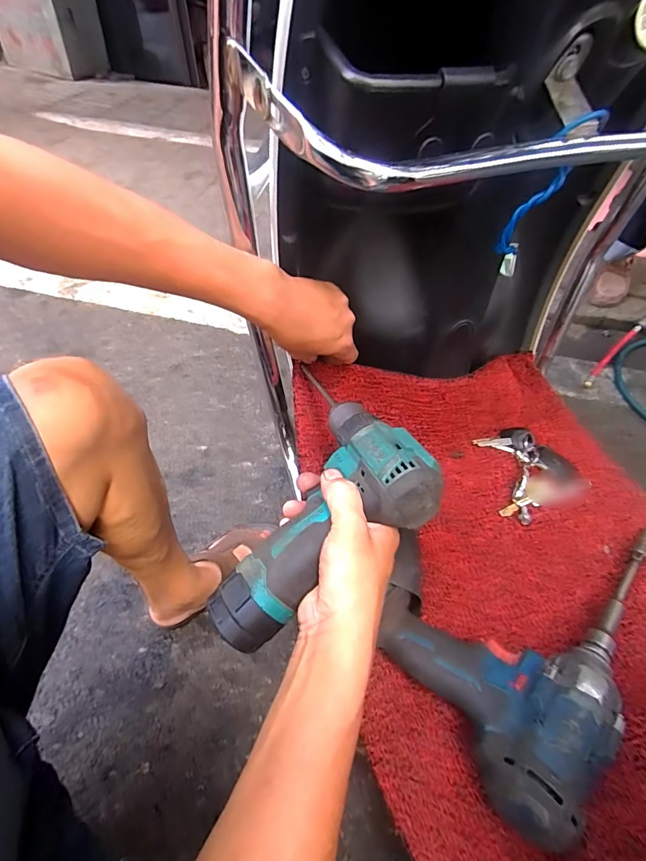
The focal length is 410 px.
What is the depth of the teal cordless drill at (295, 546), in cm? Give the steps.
Edge pixels: (349, 401), (252, 653)
Actual size ≈ 21.4 cm
Size in pixels = √((349 - 252)² + (653 - 401)²) = 270 px
Depth = focal length · actual size / size in pixels = 410 · 21.4 / 270 = 32.5 cm
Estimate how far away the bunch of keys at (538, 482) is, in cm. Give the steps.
Edge pixels: (498, 433), (531, 522)
Actual size ≈ 12.0 cm
Size in pixels = √((531 - 498)² + (522 - 433)²) = 95 px
Depth = focal length · actual size / size in pixels = 410 · 12.0 / 95 = 51.8 cm
